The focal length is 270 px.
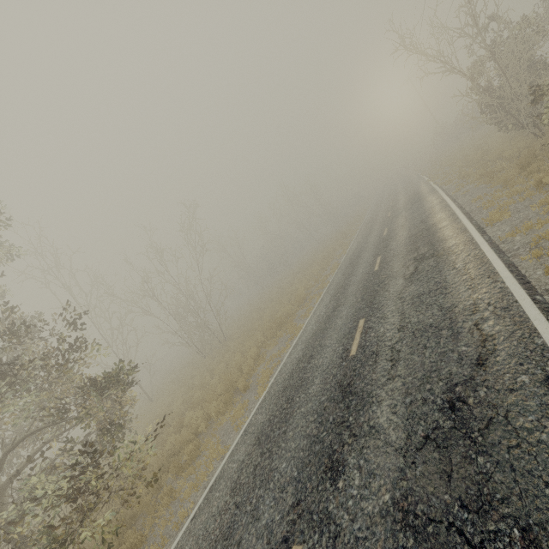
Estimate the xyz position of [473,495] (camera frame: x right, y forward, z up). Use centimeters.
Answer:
(212, 293, -236)

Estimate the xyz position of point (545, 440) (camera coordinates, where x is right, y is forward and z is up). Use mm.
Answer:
(2908, 2949, -1783)

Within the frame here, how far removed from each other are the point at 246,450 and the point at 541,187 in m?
11.6

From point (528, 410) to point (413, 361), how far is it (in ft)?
6.76

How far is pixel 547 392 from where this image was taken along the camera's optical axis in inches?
132

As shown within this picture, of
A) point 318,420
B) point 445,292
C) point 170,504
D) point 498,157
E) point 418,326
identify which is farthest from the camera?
point 498,157

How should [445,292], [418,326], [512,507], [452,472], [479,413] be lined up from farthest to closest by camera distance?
[445,292] → [418,326] → [479,413] → [452,472] → [512,507]

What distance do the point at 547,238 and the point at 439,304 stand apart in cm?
256

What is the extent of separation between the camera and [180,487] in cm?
773

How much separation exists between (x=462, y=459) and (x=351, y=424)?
196 cm

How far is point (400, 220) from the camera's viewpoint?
56.9ft

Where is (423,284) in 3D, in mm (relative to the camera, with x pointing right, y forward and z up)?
(4253, 7844, -282)

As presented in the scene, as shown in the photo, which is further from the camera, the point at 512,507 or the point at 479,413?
the point at 479,413

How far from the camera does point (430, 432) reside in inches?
151

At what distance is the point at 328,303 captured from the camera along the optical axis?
41.6 ft

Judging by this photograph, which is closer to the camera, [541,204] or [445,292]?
[445,292]

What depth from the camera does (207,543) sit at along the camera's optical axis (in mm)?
4957

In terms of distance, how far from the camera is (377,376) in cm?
565

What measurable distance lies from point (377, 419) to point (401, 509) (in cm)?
150

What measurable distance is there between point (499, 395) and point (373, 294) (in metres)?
6.05

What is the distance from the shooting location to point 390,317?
24.3 ft

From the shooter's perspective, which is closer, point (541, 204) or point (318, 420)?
point (318, 420)
